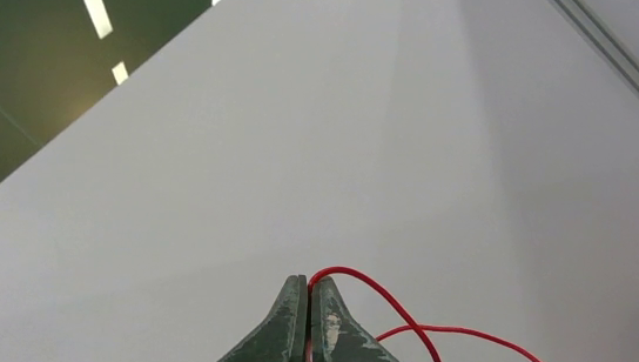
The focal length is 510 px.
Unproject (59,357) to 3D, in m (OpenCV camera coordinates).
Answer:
(-0.348, 0.236, 0.656)

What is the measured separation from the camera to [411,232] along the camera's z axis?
799 millimetres

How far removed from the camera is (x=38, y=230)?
2.243 feet

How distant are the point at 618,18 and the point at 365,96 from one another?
475 mm

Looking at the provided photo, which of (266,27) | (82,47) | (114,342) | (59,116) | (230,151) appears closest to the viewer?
(114,342)

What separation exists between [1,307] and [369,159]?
0.56 meters

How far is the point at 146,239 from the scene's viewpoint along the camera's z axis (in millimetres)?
712

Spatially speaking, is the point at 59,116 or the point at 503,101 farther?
the point at 59,116

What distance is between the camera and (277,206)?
0.76 meters

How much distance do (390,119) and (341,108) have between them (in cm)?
8.3

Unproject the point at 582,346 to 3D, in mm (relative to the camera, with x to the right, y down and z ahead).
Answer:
(437, 275, 821)

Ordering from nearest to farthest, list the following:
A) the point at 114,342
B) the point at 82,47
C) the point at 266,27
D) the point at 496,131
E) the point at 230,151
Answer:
1. the point at 114,342
2. the point at 230,151
3. the point at 266,27
4. the point at 496,131
5. the point at 82,47

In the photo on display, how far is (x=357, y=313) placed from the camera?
753mm

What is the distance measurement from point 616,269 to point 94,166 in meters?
0.86

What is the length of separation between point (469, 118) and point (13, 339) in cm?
75.6

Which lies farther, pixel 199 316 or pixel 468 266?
pixel 468 266

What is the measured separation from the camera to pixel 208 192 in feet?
2.44

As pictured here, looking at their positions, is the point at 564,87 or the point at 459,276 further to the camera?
the point at 564,87

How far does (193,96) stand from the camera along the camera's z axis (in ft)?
2.52

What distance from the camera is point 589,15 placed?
0.93 m

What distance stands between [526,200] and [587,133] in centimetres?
18.0

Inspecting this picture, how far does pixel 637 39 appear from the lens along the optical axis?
89.9 centimetres

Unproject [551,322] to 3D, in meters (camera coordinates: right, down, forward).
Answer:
(0.382, 0.234, 0.818)
